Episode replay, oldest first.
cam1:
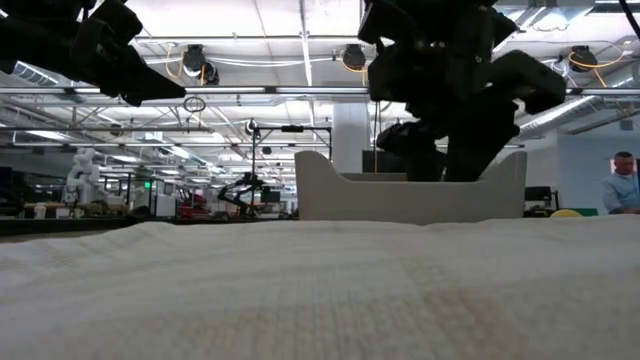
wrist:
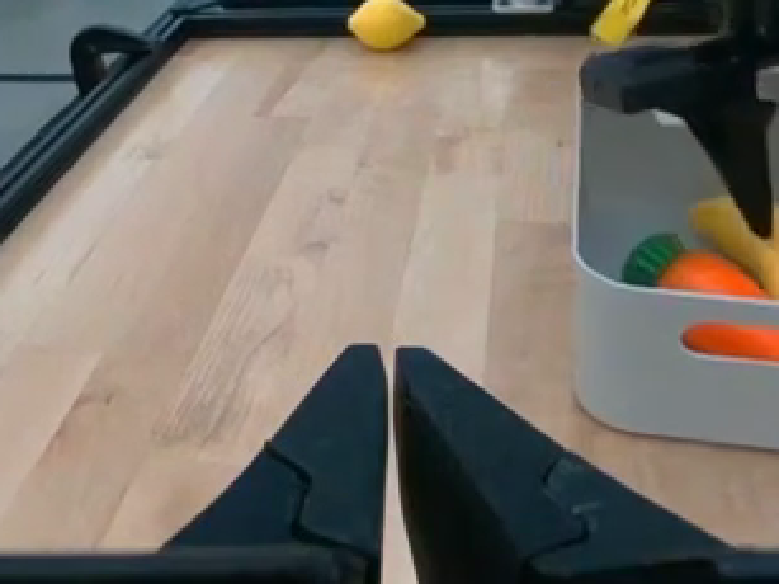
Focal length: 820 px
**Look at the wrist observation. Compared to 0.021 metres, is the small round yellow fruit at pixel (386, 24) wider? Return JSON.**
{"estimate": true}

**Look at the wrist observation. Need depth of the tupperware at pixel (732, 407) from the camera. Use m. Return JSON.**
{"estimate_m": 0.320}

